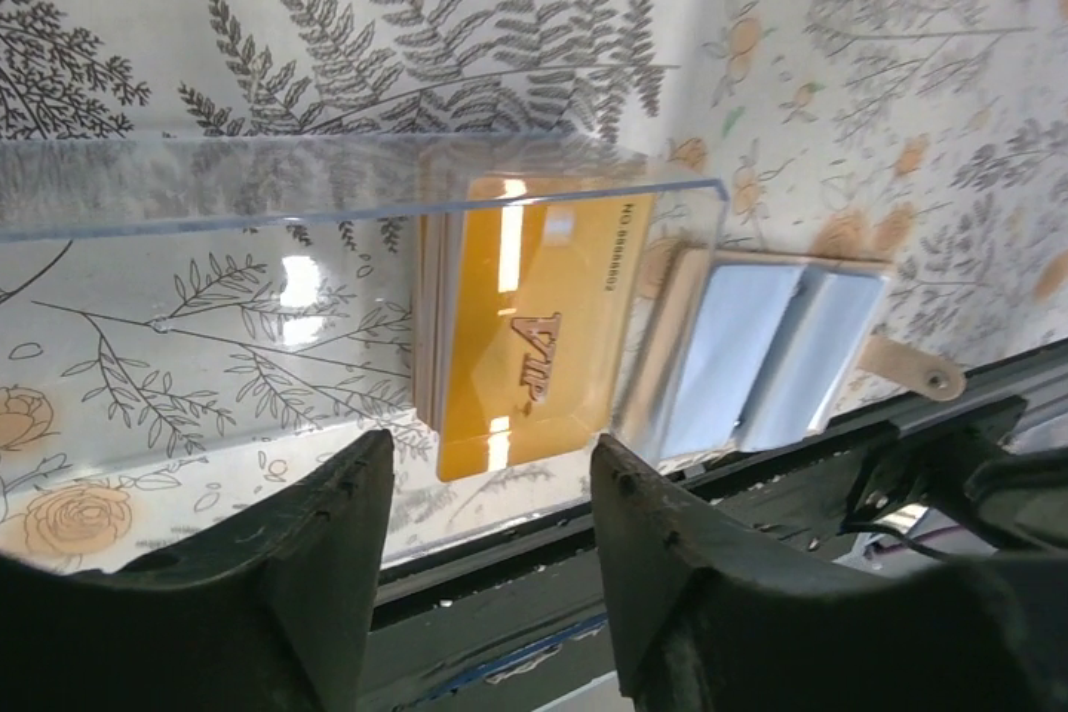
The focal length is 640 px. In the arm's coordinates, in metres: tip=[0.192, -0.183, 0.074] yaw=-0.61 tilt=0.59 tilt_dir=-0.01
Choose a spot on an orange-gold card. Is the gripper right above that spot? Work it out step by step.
Orange-gold card: at (548, 263)
Where the gripper would land: (439, 385)
Offset right in the image ~ 0.029 m
Offset up in the image ~ 0.030 m
Image right, in the arm's axes = (cos(yaw), sin(yaw)) = (cos(-0.61), sin(-0.61)) = (0.820, -0.573)
Image up, in the arm's axes = (-sin(yaw), cos(yaw)) = (0.573, 0.820)
Move = offset right * image right + offset up * image up = 0.029 * (0.820, -0.573) + 0.030 * (0.573, 0.820) = (0.041, 0.008) m
Goal = tip + move = (0.192, -0.183) + (0.041, 0.008) = (0.233, -0.175) m
Distance to move = sqrt(0.041**2 + 0.008**2) = 0.042 m
Lined up (within 0.02 m)? 0.042 >= 0.02, so no
